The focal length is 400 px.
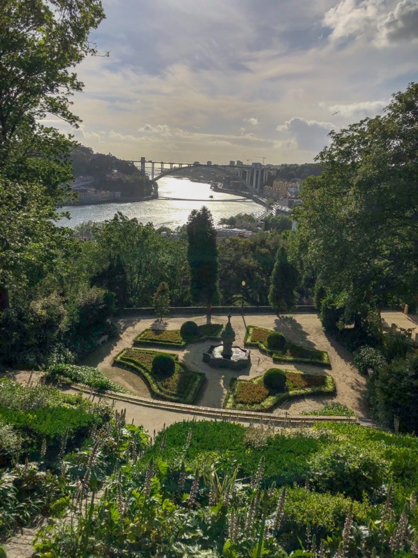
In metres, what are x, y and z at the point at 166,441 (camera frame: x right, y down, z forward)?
(-0.82, 3.12, 7.72)

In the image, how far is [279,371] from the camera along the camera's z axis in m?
15.7

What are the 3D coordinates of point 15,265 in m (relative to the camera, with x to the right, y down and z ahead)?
(-5.30, -0.38, 11.02)

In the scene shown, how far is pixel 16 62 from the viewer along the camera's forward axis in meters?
13.5

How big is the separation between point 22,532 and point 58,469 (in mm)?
1713

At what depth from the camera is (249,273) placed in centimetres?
3203

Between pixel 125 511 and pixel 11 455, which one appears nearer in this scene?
pixel 125 511

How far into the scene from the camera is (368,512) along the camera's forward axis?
17.3 feet

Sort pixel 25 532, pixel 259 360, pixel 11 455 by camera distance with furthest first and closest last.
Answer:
1. pixel 259 360
2. pixel 11 455
3. pixel 25 532

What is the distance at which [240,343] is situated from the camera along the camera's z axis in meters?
20.7

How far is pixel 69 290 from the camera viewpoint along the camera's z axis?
66.9ft

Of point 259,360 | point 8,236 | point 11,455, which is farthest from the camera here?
point 259,360

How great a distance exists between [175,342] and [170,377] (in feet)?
12.5

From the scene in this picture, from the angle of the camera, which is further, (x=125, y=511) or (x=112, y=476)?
(x=112, y=476)

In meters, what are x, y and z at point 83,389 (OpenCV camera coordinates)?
(-4.05, 3.56, 12.93)

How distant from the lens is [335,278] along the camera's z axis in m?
16.8

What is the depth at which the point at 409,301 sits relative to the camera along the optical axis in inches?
628

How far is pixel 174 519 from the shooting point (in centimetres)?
460

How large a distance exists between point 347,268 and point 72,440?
39.9 ft

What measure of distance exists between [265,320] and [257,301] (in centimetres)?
670

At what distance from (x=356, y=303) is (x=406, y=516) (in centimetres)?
1329

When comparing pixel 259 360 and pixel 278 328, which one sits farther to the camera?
pixel 278 328

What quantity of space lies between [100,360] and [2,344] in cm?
474
